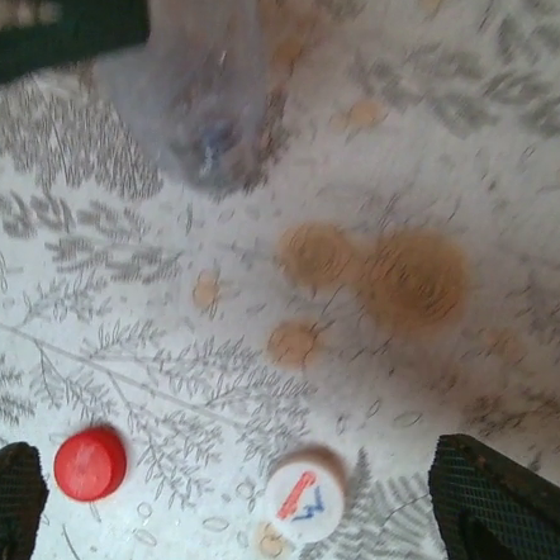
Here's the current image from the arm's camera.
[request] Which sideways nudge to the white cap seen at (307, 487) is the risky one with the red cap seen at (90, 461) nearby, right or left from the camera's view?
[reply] Left
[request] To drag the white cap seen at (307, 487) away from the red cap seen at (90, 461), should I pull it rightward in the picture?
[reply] Yes
